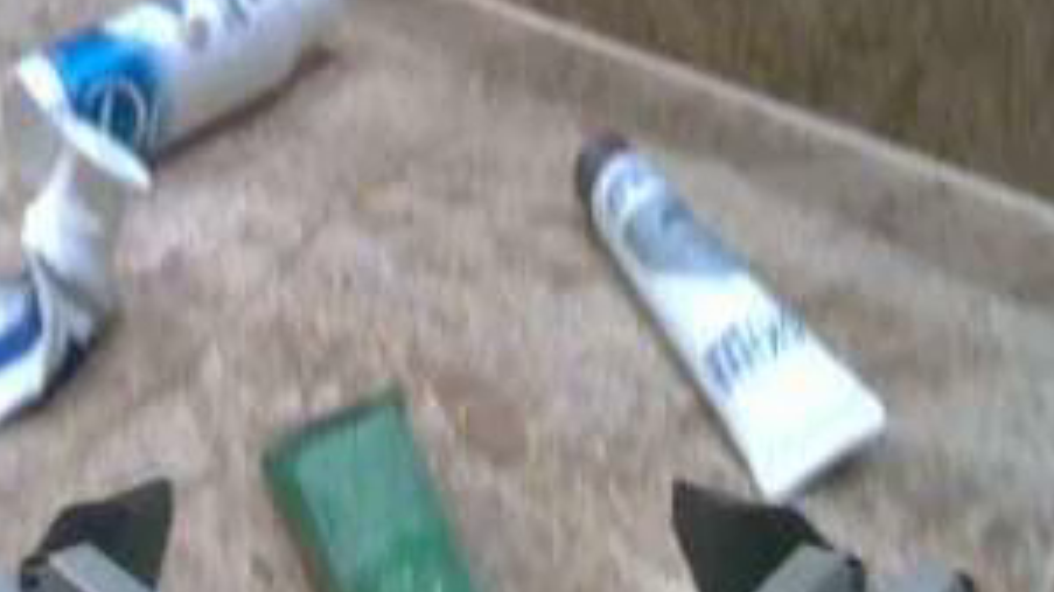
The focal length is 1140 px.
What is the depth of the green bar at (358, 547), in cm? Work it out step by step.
Actual size: about 3.3 cm
Edge pixels: (305, 569), (448, 512)
Size in the image = sqrt((448 - 305)^2 + (569 - 512)^2) = 154 px
Depth = focal length * actual size / size in the image = 1140 * 3.3 / 154 = 24.4 cm
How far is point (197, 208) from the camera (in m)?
0.381
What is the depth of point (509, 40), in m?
0.477
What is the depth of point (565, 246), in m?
0.357
